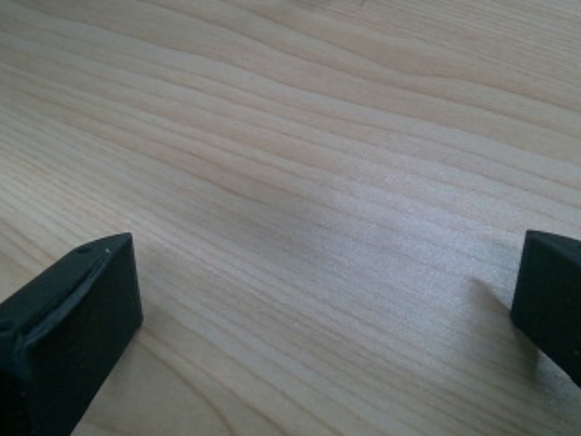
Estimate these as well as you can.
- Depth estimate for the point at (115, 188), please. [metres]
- Somewhere near 0.143 m.
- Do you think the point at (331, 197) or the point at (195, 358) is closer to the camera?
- The point at (195, 358) is closer to the camera.
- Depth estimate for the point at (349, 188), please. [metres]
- Approximately 0.146 m.
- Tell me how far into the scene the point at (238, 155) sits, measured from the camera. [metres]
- Somewhere near 0.150 m.
